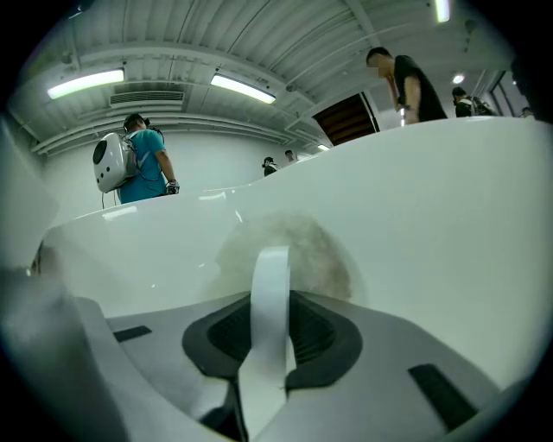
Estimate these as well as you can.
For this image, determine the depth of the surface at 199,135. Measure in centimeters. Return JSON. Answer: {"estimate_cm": 209.0}
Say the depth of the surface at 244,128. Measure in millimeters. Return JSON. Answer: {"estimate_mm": 2388}
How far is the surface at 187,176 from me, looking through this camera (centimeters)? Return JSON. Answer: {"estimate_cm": 205.8}
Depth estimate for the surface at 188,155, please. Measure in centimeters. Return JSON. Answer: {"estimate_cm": 202.4}
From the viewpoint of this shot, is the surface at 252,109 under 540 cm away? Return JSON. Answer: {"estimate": true}
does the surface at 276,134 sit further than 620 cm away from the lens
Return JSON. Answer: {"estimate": false}
